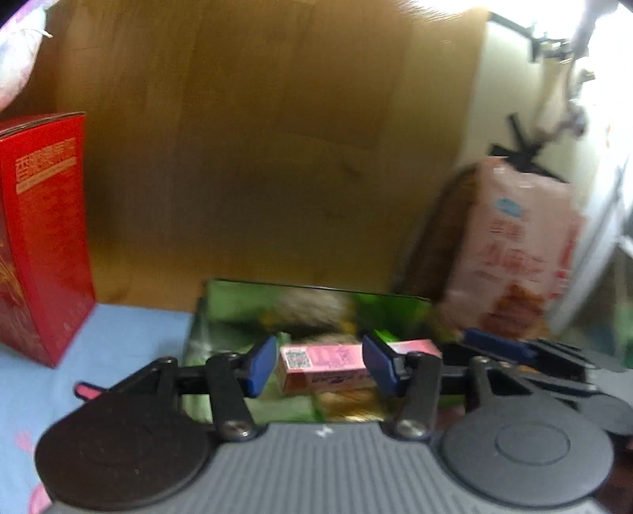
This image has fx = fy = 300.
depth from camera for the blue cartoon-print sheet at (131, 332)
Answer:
roughly 0.23 m
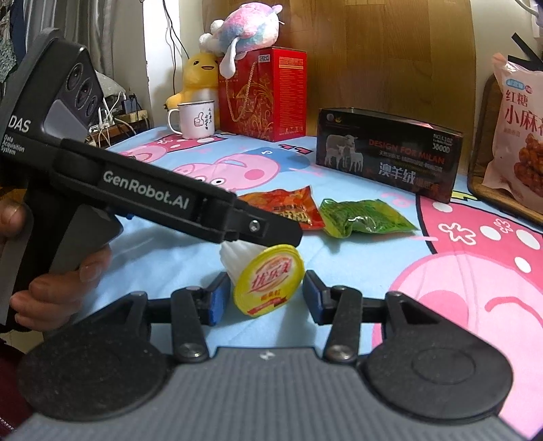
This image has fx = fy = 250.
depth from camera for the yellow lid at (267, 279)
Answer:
roughly 0.12 m
